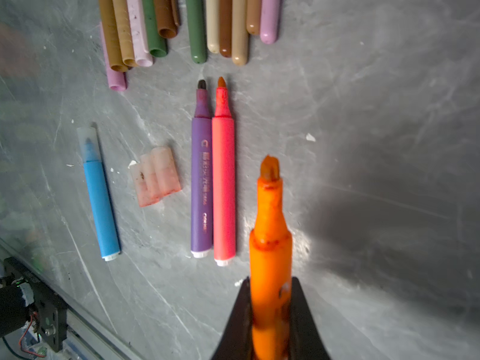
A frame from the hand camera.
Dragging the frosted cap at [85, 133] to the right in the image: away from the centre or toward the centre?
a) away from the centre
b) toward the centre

b) toward the centre

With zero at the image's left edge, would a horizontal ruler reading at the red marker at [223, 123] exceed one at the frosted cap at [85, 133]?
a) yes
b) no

a) yes

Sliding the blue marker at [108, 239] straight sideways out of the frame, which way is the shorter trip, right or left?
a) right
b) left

b) left

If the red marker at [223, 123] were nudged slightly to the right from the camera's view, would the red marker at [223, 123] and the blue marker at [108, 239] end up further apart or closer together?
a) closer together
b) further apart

b) further apart

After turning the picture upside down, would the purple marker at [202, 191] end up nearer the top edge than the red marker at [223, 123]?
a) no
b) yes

b) yes

